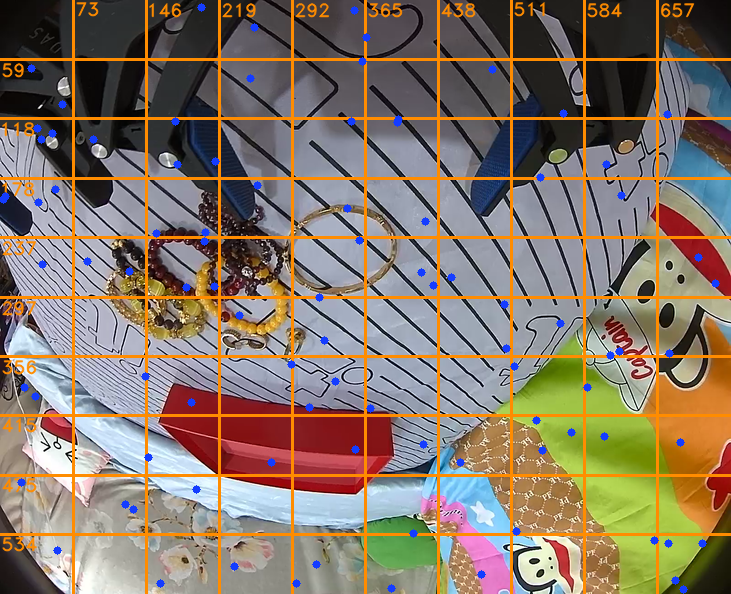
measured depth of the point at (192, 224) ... 13.6 cm
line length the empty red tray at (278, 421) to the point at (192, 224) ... 19.6 cm
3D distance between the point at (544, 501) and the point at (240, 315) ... 45.3 cm
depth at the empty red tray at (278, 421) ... 24.4 cm
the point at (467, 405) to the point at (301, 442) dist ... 17.5 cm
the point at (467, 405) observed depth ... 27.3 cm
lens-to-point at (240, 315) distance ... 18.3 cm
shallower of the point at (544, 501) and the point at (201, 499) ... The point at (544, 501)
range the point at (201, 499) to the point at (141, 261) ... 110.3 cm
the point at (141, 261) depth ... 14.3 cm
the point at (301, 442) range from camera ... 23.2 cm
